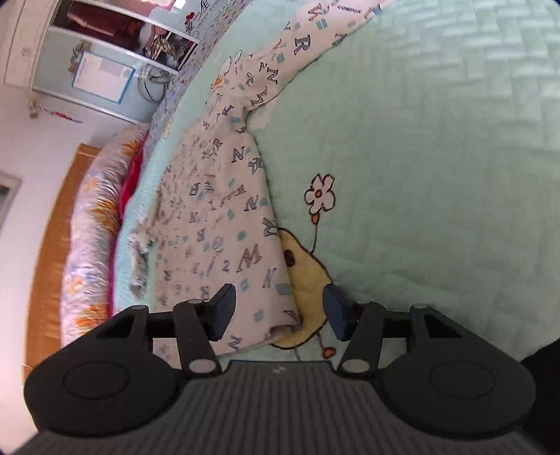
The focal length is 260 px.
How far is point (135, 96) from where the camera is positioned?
6.770 feet

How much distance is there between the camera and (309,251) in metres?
0.177

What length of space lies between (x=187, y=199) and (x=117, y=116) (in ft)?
8.448

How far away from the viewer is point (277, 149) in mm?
243

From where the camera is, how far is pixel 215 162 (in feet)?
1.159

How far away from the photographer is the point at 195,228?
0.351 m

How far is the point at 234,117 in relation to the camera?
31.9 cm

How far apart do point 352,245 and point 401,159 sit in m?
0.059

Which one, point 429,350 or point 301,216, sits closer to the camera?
point 429,350

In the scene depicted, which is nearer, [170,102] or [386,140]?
[386,140]

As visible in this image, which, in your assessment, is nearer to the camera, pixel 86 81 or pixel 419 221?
pixel 419 221

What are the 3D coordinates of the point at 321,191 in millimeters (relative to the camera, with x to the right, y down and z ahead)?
(28, -26, 182)

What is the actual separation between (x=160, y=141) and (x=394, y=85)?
0.960 m

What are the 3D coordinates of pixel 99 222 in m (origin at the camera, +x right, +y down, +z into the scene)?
(-0.838, -0.027, 0.998)

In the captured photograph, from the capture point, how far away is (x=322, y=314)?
0.155 m

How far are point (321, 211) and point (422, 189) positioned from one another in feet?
0.242

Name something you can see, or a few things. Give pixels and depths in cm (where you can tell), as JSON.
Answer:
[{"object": "quilt", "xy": [438, 158], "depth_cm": 11.8}, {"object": "flower", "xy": [320, 194], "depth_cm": 18.2}, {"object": "wooden board", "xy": [49, 252]}, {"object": "rolled patterned blanket", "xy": [91, 228], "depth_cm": 96.0}]

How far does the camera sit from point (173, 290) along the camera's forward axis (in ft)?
1.219
